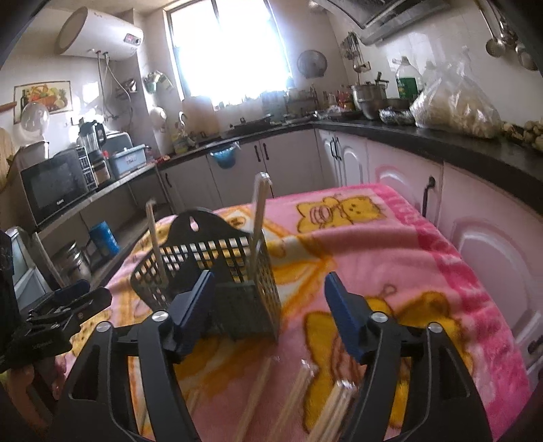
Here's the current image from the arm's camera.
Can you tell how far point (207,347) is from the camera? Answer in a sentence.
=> The depth is 24.1 centimetres.
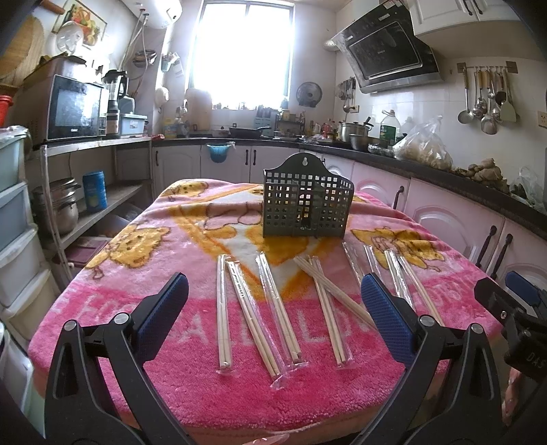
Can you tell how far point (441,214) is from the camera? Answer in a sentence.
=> The depth is 49.6 centimetres.
